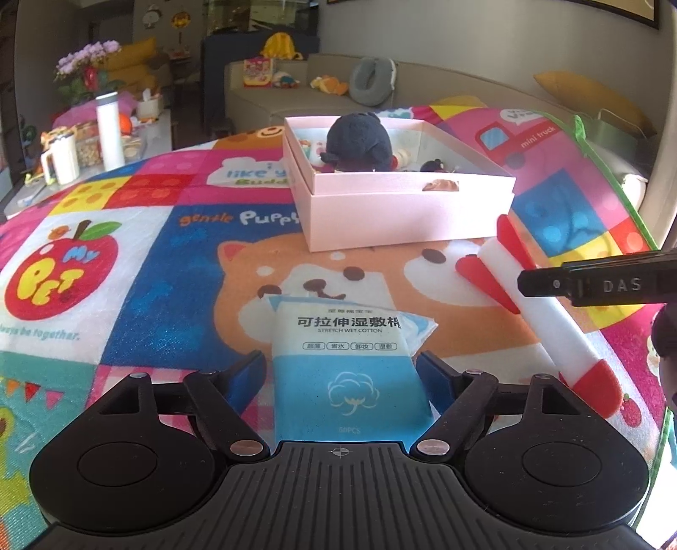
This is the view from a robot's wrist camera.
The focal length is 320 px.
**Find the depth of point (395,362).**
approx. 114 millimeters

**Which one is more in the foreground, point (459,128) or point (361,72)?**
point (459,128)

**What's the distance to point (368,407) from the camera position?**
approx. 101 millimeters

